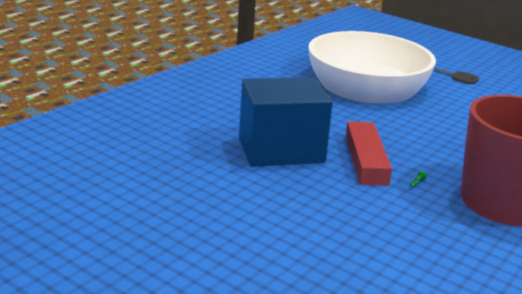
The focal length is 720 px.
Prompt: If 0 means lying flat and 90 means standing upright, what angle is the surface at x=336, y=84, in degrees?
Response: 64

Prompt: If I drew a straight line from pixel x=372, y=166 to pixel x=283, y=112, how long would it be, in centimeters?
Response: 7.7

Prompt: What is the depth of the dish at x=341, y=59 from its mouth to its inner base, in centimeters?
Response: 2.9

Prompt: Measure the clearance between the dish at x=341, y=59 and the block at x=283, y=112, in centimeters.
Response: 7.7

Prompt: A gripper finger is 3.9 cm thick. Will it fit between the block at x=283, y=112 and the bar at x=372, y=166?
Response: no

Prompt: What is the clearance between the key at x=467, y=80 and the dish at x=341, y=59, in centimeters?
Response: 3.6

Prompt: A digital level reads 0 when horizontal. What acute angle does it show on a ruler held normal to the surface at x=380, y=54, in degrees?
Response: 27

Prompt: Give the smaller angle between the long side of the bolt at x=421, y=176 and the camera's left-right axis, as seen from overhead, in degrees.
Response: 53

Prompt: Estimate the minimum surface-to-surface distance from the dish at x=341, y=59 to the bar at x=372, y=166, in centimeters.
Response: 6.1

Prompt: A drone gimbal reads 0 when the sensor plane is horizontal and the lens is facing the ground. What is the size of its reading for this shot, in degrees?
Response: 62

